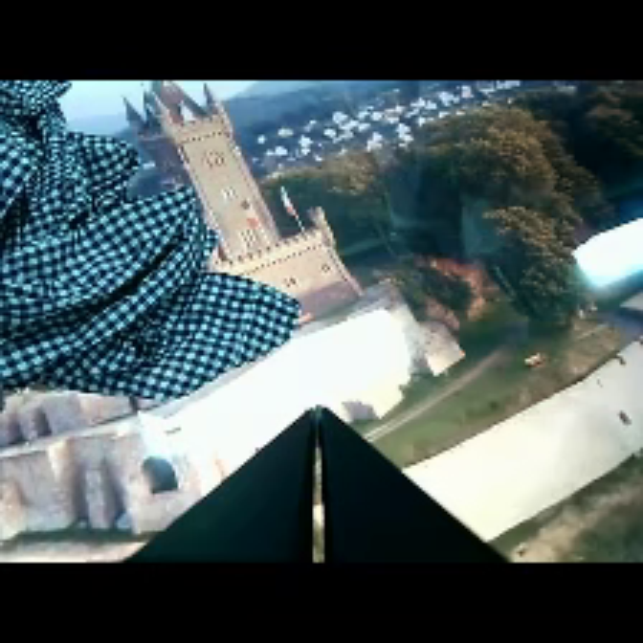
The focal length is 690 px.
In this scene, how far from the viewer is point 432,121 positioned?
0.674 meters

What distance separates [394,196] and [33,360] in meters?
0.347

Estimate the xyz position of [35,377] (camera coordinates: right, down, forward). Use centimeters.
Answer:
(-20.5, 3.5, 53.6)

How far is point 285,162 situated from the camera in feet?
2.162

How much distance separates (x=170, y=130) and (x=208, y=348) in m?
0.234

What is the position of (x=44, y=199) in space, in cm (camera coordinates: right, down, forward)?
(-20.7, -10.8, 55.8)

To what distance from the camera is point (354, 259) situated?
61.6 cm

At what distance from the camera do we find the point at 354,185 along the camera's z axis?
0.649 m

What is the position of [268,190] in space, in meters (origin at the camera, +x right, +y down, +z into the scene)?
(-0.029, -0.133, 0.645)

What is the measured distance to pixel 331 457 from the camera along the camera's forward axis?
0.466ft

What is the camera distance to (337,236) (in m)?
0.626

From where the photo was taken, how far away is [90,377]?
548 mm

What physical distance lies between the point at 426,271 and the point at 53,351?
0.316 metres

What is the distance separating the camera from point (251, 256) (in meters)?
0.616

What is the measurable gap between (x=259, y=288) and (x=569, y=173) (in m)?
0.312

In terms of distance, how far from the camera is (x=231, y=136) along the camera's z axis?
67.1cm

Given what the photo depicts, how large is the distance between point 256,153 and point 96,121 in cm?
15.8

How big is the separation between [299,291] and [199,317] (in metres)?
0.089
